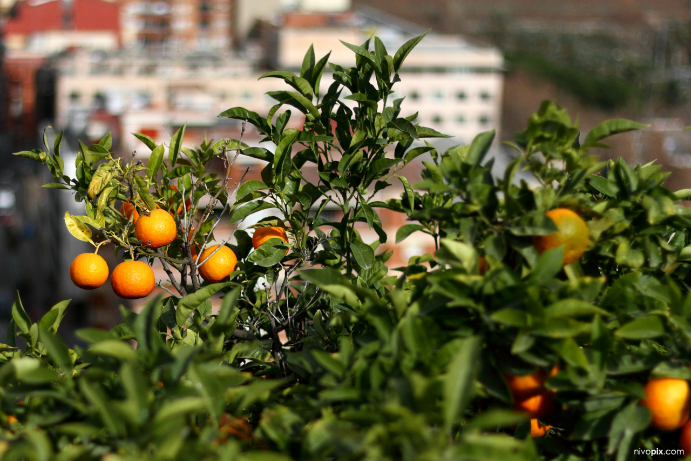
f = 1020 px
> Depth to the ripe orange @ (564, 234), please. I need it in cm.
Around 119.2 cm.
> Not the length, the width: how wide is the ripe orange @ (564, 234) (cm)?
Something like 6.4 cm.
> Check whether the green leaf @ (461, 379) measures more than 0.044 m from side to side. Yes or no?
no
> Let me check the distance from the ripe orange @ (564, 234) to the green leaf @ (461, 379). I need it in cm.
roughly 24.0 cm
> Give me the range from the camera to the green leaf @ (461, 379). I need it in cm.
Roughly 106.3 cm from the viewpoint.
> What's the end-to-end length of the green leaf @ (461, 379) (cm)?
About 10.1 cm.
